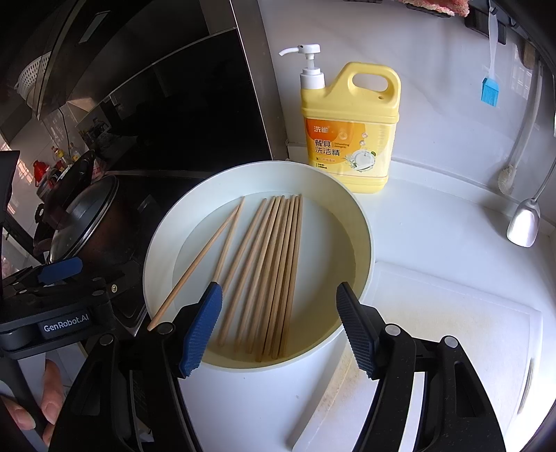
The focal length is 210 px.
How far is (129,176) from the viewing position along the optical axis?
58.2 cm

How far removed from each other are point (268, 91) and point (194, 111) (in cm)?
14.0

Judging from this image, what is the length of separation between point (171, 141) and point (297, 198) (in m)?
0.33

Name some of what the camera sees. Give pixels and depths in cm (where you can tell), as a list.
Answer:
- white bench [451,243]: 26.1 cm
- plate [361,222]: 23.3 cm
- pot [83,222]
- white cutting board [444,330]: 18.8 cm
- chopsticks [274,274]: 26.5 cm

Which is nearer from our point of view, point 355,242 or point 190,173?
point 355,242

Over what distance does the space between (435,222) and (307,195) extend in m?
0.23

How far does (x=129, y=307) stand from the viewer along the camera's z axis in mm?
295

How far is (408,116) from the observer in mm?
263

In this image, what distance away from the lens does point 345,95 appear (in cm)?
21.8

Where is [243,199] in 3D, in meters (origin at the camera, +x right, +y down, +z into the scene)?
(-0.060, -0.063, 0.349)

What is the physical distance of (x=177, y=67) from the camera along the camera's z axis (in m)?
0.24

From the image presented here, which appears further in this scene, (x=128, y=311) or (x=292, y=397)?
(x=128, y=311)

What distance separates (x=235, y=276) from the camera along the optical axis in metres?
0.28

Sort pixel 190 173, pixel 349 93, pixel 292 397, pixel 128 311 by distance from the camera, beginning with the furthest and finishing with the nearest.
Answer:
1. pixel 190 173
2. pixel 128 311
3. pixel 349 93
4. pixel 292 397

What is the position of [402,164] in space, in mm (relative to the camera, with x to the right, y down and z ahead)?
(226, -135, 331)

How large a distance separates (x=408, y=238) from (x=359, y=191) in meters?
0.12

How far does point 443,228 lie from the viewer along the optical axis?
0.28 metres

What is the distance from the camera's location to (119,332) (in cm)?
27.5
